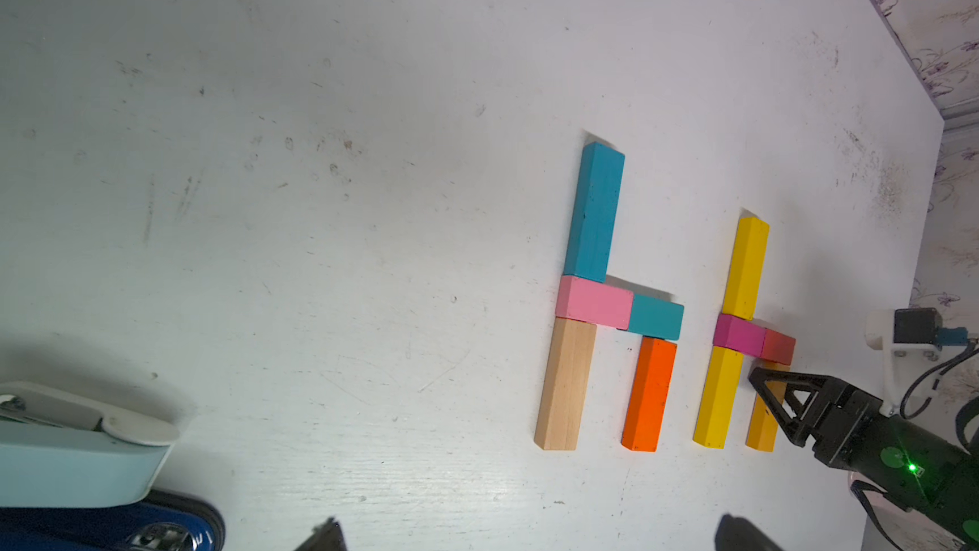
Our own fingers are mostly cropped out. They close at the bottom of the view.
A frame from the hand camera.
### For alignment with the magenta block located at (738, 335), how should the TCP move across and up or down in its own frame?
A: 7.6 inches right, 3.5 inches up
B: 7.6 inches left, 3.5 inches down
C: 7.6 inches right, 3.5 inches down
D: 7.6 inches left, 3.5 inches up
C

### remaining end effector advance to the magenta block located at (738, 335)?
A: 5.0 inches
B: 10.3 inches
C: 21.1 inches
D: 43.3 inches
B

